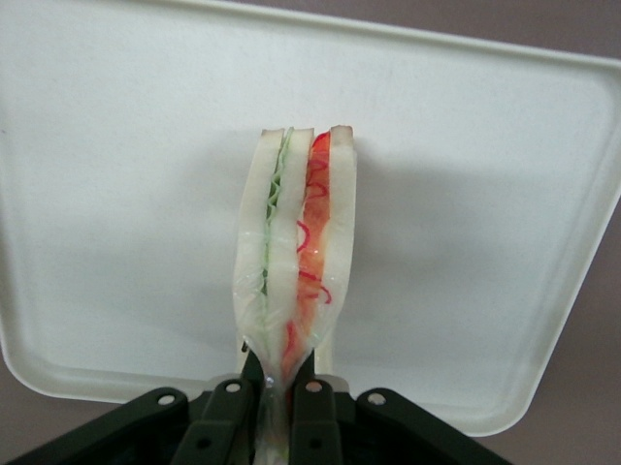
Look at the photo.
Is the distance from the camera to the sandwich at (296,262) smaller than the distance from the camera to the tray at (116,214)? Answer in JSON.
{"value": true}

